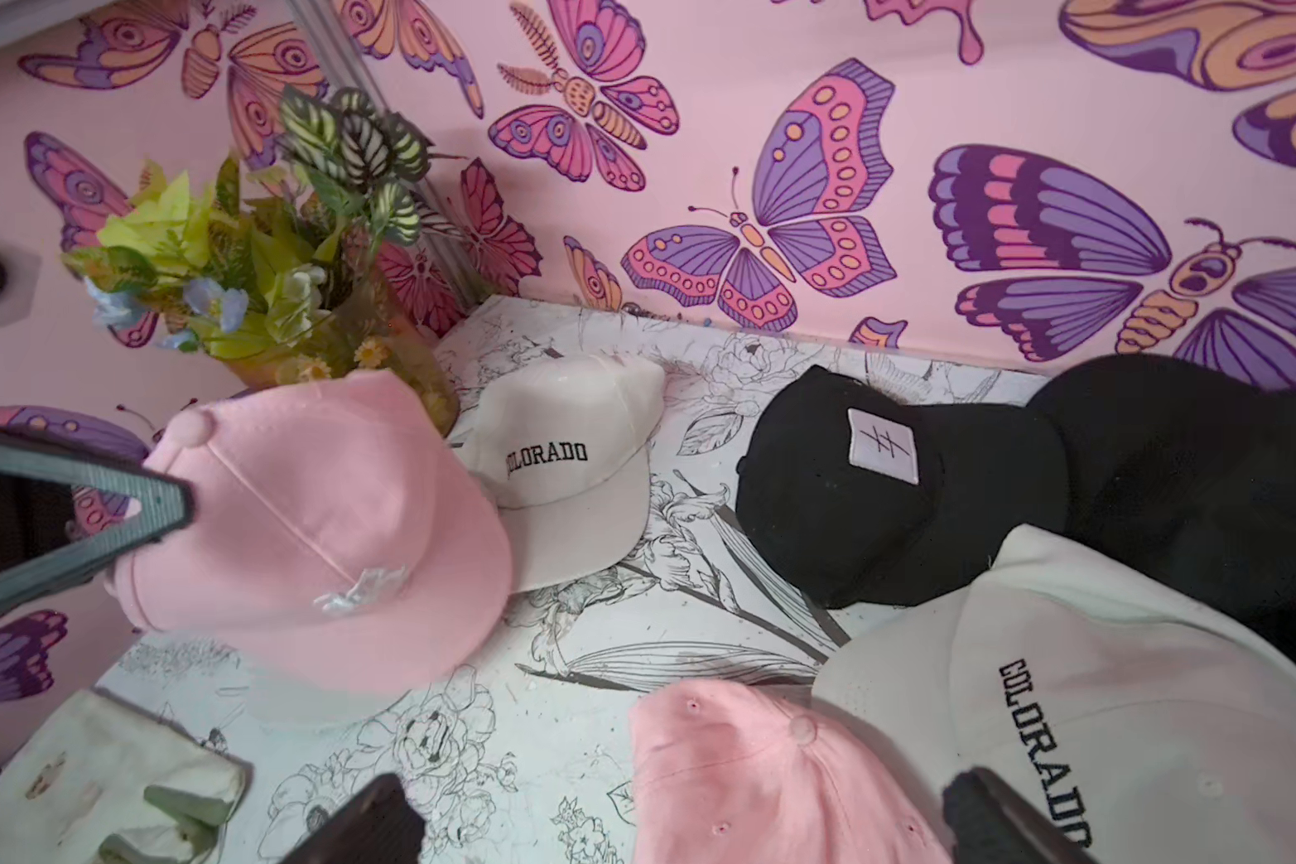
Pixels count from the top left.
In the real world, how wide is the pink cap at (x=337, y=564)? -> Approximately 213 mm
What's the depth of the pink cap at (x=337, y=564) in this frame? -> Approximately 254 mm
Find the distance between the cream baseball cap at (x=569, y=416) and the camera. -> Approximately 455 mm
